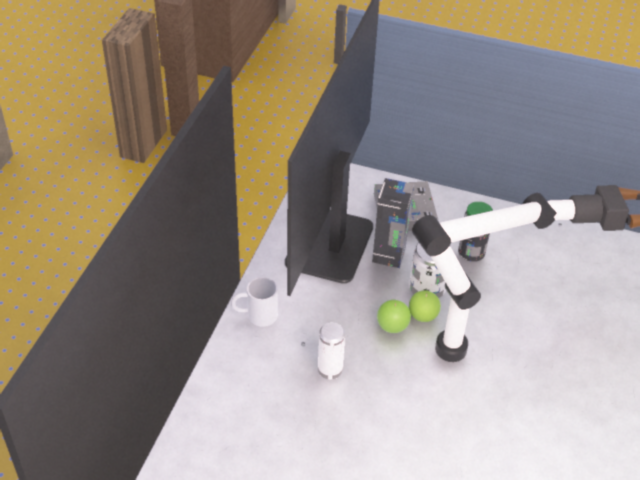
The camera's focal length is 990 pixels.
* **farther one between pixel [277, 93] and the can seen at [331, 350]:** pixel [277, 93]
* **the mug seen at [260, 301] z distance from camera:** 2.16 metres
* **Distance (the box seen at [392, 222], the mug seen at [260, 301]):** 0.35 metres
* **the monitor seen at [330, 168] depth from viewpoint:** 2.17 metres
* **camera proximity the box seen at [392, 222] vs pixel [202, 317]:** the box seen at [392, 222]
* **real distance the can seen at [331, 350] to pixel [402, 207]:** 0.38 metres
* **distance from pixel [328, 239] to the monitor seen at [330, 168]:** 0.28 metres
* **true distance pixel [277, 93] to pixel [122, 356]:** 1.99 metres
